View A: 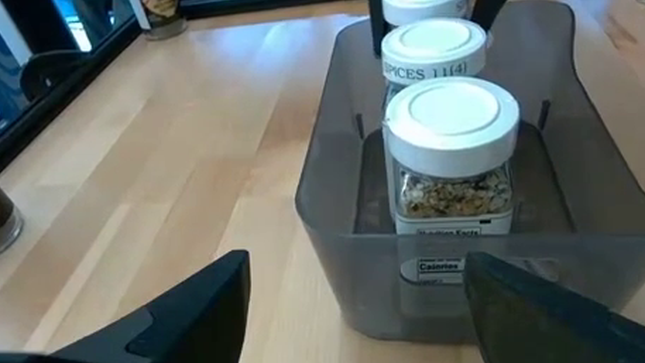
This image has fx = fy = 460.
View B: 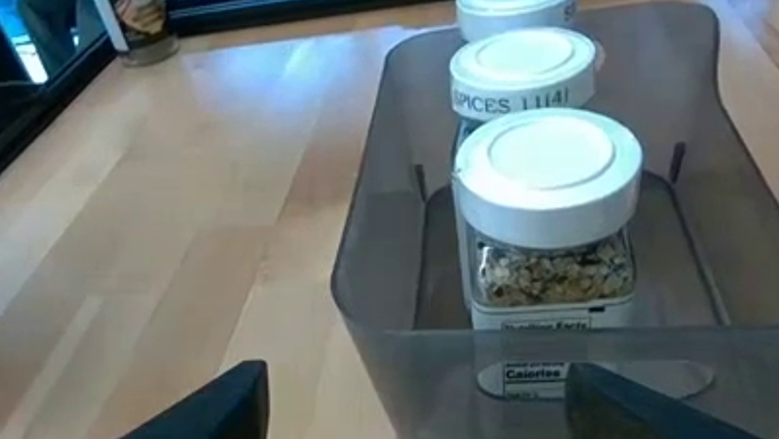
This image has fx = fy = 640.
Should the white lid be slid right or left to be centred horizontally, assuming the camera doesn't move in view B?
left
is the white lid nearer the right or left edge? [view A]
right
